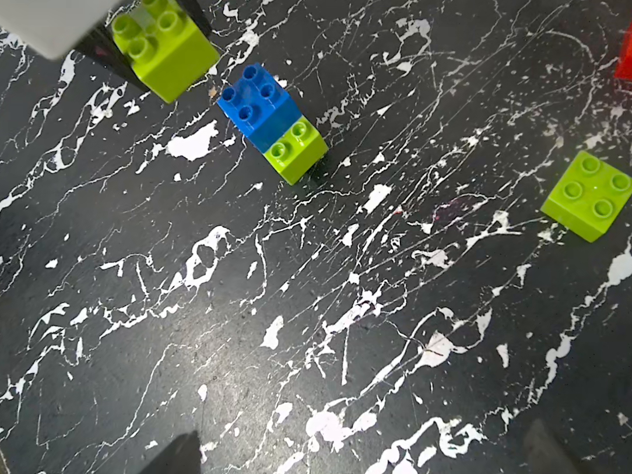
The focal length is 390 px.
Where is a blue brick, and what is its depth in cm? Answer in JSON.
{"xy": [260, 106], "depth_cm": 20.9}
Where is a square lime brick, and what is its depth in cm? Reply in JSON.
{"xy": [587, 199], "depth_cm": 20.1}
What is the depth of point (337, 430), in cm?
21.6
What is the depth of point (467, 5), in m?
0.27
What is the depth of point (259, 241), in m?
0.25
